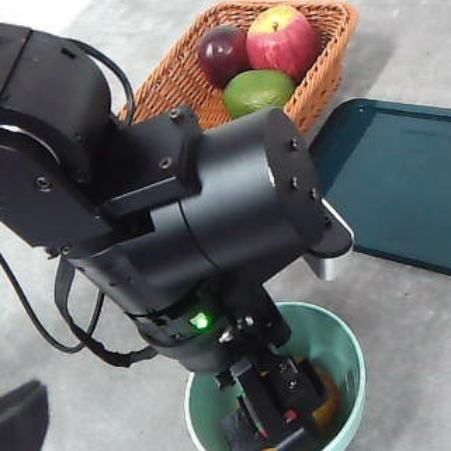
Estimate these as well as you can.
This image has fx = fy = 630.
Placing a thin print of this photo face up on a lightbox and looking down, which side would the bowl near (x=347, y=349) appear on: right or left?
right
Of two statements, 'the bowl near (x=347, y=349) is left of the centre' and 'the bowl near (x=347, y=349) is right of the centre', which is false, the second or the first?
the first
